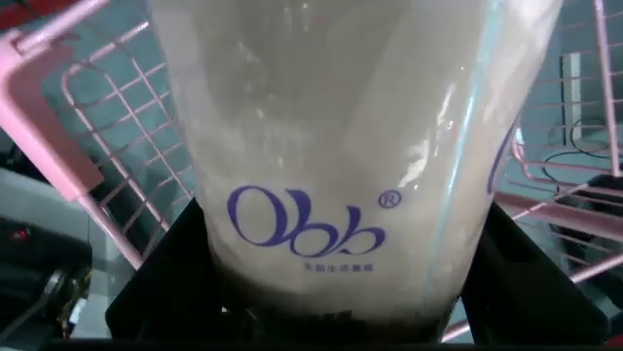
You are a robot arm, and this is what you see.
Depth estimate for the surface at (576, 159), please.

1.126 m

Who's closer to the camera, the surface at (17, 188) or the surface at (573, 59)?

the surface at (17, 188)

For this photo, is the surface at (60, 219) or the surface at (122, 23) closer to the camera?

the surface at (60, 219)

